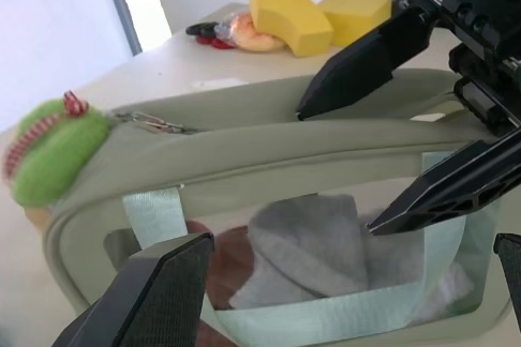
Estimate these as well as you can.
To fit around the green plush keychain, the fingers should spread 2 inches.
